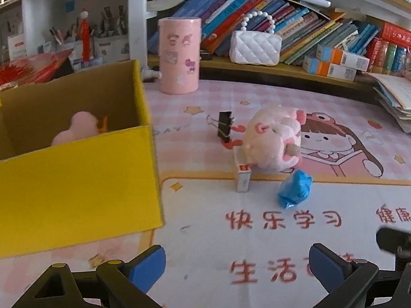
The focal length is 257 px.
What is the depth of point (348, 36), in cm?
59.1
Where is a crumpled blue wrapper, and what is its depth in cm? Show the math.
Position in the image: (294, 187)
Endpoints: (285, 180), (304, 200)
Size in the image = sqrt((304 - 285)^2 + (200 - 180)^2) = 28 px
True size: about 3.1 cm
Distance = focal length * true size / size in the image = 257 * 3.1 / 28 = 28.5 cm
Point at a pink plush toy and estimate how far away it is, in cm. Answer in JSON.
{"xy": [273, 143], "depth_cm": 27.2}
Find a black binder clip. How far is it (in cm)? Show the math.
Position in the image: (224, 125)
Endpoints: (222, 140), (227, 110)
Size in the image = sqrt((227 - 222)^2 + (140 - 110)^2) = 30 px
True size: about 4.6 cm
Distance = focal length * true size / size in the image = 257 * 4.6 / 30 = 39.4 cm
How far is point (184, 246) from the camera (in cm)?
24.2
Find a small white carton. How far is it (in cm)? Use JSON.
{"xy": [243, 172], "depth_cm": 28.9}
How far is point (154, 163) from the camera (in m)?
0.20
